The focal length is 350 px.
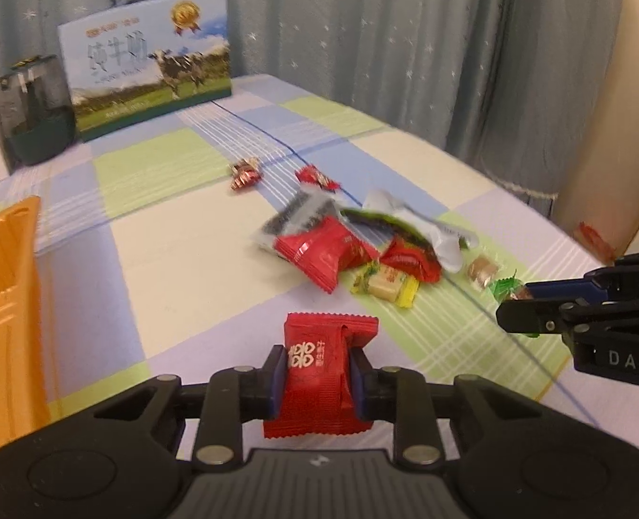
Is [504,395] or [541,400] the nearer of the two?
[504,395]

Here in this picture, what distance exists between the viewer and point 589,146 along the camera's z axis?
3.580ft

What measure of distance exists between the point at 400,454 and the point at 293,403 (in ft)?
0.264

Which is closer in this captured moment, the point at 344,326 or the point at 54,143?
the point at 344,326

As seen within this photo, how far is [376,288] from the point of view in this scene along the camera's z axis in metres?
0.241

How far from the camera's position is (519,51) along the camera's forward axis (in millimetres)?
923

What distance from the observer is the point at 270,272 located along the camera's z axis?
0.263 m

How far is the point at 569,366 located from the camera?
7.88 inches

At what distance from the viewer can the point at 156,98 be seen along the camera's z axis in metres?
0.489

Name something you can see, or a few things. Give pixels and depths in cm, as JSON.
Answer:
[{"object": "red wrapped candy", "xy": [321, 376], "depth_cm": 13.6}]

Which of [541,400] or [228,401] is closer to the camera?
[228,401]

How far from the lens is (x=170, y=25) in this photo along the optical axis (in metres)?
0.428

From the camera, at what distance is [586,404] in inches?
6.94

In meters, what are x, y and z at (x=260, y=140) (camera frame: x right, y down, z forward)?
(-0.074, -0.150, 0.427)

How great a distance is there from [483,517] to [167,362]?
0.203 meters

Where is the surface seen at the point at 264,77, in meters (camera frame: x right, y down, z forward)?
(-0.118, -0.388, 0.678)

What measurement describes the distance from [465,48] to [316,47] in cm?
54.4

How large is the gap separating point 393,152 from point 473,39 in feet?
3.382
